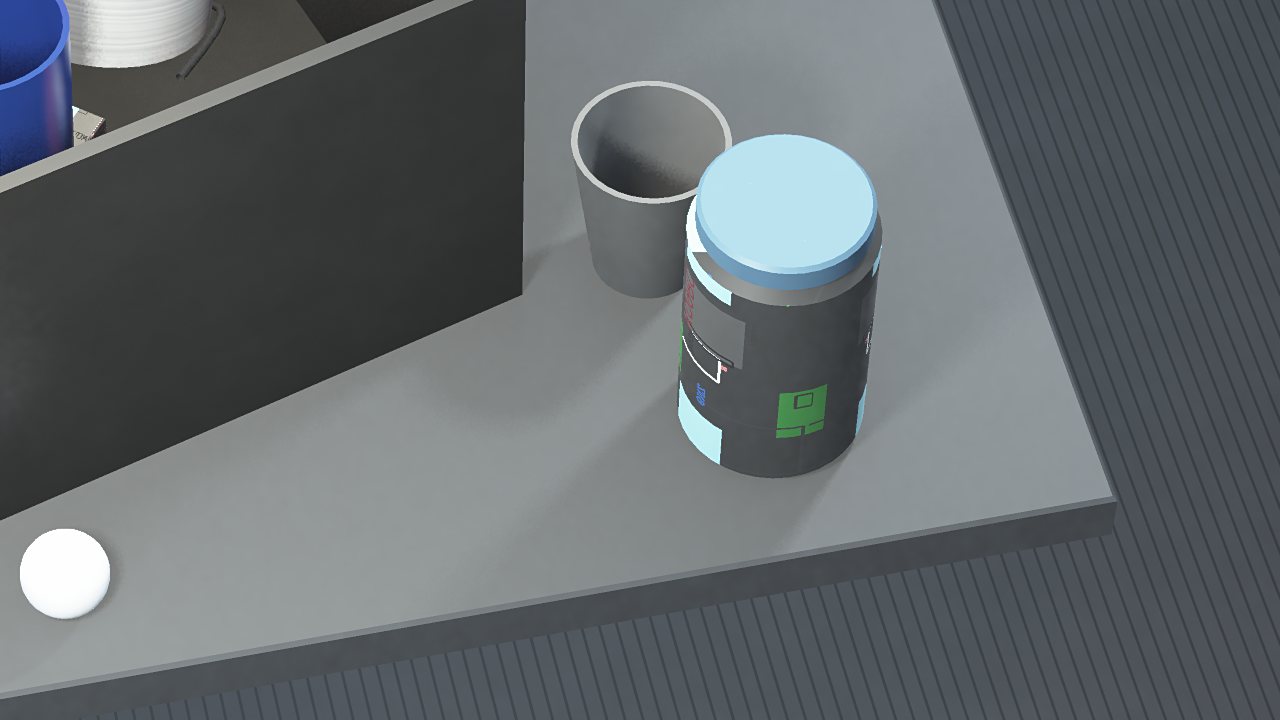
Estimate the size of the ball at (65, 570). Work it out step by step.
Real span ≈ 3.9 cm
Edge pixels: (65, 529), (65, 618)
Span in pixels = 618 - 529 = 89 px
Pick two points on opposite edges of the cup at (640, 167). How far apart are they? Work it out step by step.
Real span ≈ 10.0 cm
Edge pixels: (602, 280), (670, 83)
Span in pixels = √((670 - 602)² + (280 - 83)²) = 208 px
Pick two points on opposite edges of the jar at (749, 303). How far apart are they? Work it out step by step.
Real span ≈ 8.5 cm
Edge pixels: (682, 300), (873, 311)
Span in pixels = √((873 - 682)² + (311 - 300)²) = 191 px
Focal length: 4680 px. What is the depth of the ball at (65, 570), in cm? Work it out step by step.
Distance = focal length · real span / span in pixels = 4680 · 3.9 / 89 = 205.1 cm
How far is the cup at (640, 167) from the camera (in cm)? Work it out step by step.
Distance = focal length · real span / span in pixels = 4680 · 10.0 / 208 = 225.0 cm
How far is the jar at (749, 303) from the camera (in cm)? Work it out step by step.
Distance = focal length · real span / span in pixels = 4680 · 8.5 / 191 = 208.3 cm
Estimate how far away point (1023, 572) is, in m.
3.134
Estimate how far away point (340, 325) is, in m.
2.145
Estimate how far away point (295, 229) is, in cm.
207.4
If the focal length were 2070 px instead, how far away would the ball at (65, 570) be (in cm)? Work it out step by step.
Distance = focal length · real span / span in pixels = 2070 · 3.9 / 89 = 90.7 cm
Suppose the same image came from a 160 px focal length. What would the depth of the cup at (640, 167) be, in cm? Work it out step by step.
Distance = focal length · real span / span in pixels = 160 · 10.0 / 208 = 7.7 cm
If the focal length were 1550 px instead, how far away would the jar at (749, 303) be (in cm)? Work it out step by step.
Distance = focal length · real span / span in pixels = 1550 · 8.5 / 191 = 69.0 cm
